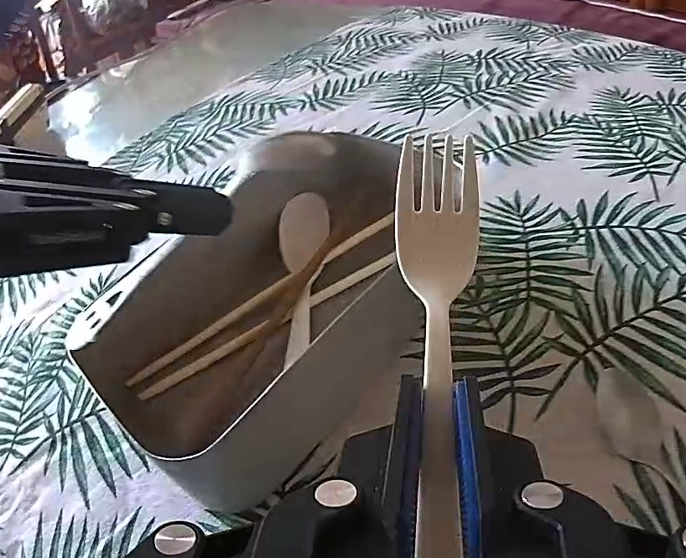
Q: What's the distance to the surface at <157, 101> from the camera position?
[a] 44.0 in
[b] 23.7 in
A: b
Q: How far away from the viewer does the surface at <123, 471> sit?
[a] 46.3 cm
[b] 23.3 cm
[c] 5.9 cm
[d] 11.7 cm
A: b
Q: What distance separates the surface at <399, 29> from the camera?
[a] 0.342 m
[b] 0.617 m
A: b
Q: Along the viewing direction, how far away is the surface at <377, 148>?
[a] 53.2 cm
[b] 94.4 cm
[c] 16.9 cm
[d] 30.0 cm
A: d
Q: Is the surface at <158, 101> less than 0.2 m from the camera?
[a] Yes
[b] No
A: b
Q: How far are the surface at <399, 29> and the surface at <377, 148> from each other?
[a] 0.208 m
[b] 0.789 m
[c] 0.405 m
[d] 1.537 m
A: c
